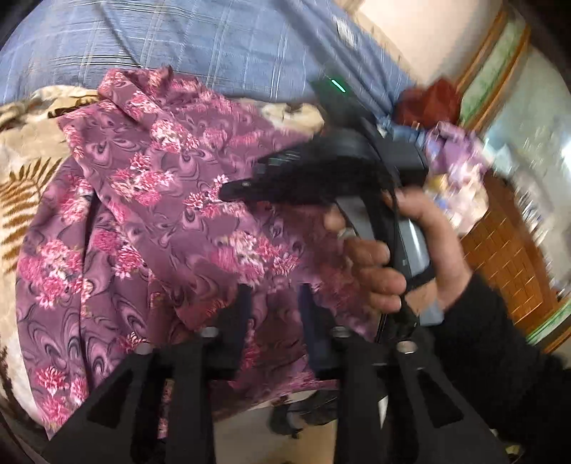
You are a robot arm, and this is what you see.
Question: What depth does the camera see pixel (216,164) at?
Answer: 9.2 inches

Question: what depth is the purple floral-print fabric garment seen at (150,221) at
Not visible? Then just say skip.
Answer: 6.5 inches

